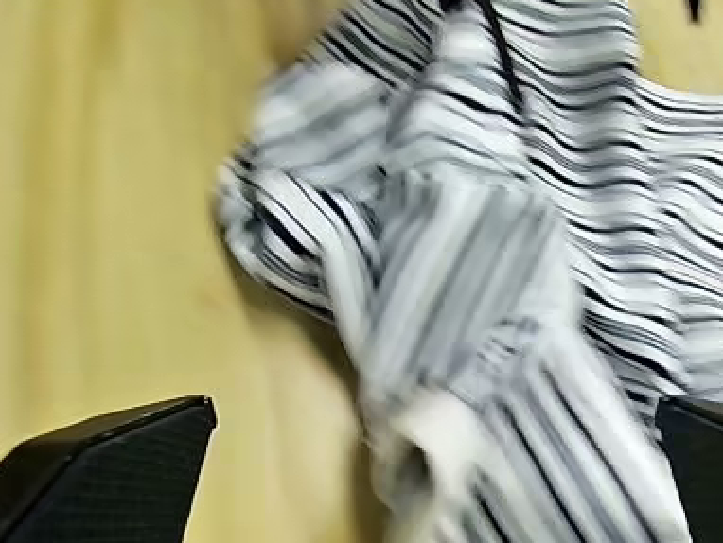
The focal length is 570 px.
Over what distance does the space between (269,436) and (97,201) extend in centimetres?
9.6

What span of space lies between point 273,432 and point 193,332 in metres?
0.040

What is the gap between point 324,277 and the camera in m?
0.177

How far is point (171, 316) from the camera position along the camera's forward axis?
0.182 metres

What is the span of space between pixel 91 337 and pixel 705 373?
0.196 m

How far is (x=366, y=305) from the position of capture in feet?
0.560

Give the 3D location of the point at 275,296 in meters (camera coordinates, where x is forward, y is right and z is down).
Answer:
(0.189, -0.027, 0.008)

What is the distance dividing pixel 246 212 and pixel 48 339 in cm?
6.7

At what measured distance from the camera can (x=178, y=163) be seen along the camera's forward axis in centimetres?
21.4

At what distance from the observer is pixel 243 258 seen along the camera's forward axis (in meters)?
0.189

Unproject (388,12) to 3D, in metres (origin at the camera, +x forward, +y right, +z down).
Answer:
(0.252, 0.013, -0.101)

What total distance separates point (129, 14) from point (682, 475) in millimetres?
249

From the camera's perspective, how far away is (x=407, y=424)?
14.3cm

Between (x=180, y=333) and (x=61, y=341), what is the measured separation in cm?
3.1

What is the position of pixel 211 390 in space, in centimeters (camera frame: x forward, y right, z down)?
(17.0, -4.3, 3.5)

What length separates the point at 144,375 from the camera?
17.2 centimetres

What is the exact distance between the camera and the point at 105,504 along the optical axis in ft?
0.233

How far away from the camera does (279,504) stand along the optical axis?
15.2 centimetres
